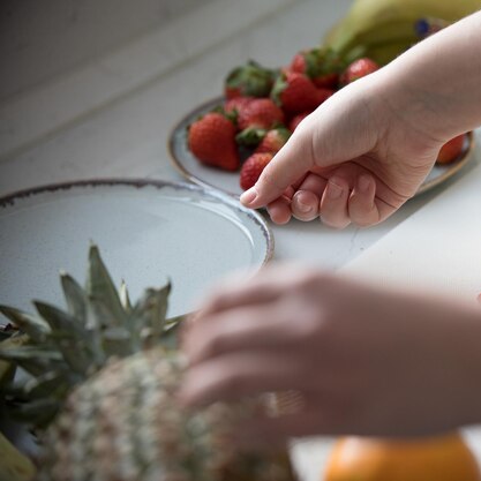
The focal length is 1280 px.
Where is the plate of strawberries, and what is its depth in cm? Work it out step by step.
Position in the image: (272, 121)
Endpoints: (171, 133), (471, 133)
Apparent size = 471 - 171 = 300 px
True size ~ 19.6 cm
Distance from the camera = focal length * true size / apparent size = 1280 * 19.6 / 300 = 83.6 cm
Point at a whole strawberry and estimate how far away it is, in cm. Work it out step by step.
Position in the image: (213, 141)
Endpoints: (201, 118), (232, 170)
Apparent size = sqrt((232 - 201)**2 + (170 - 118)**2) = 61 px
True size ~ 3.9 cm
Distance from the camera = focal length * true size / apparent size = 1280 * 3.9 / 61 = 81.8 cm
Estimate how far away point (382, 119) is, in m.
0.686
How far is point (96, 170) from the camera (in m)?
0.862
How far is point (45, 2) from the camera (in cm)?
87.2
